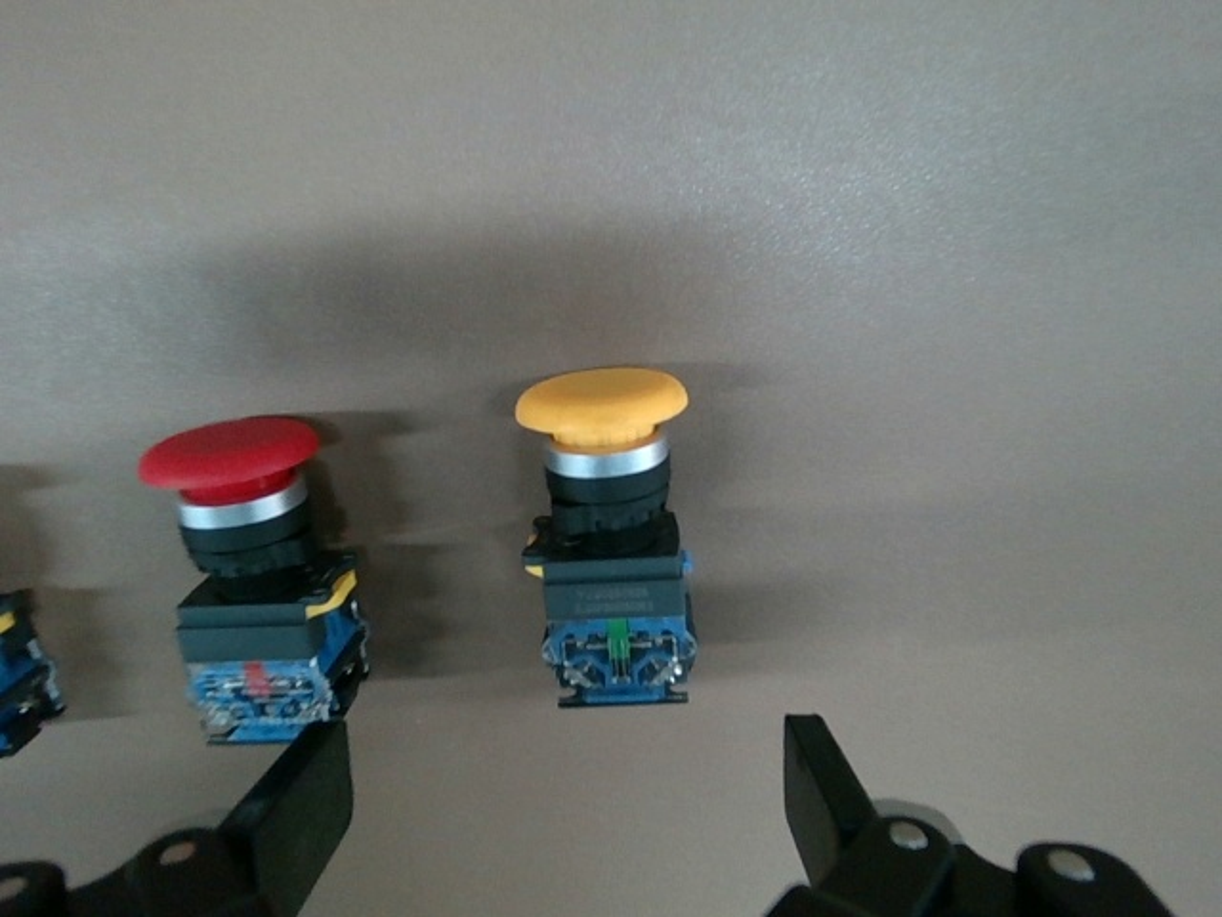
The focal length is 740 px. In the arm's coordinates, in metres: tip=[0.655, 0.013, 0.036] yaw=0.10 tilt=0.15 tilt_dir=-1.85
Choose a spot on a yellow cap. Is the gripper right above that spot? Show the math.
Yellow cap: pixel (592, 409)
Where the gripper would land: (574, 690)
Gap right in the image ~ 0.006 m
Gap up in the image ~ 0.069 m
Image right, in the arm's axes = (cos(yaw), sin(yaw)) = (cos(0.10), sin(0.10)) = (0.995, 0.100)
Image up, in the arm's axes = (-sin(yaw), cos(yaw)) = (-0.100, 0.995)
Move = gap right * image right + gap up * image up = 0.006 * (0.995, 0.100) + 0.069 * (-0.100, 0.995) = (-0.001, 0.069) m
Goal = tip + move = (0.655, 0.013) + (-0.001, 0.069) = (0.654, 0.082) m
Length of the move = sqrt((-0.001)**2 + 0.069**2) = 0.069 m
Lined up (within 0.02 m)? 0.069 >= 0.02, so no
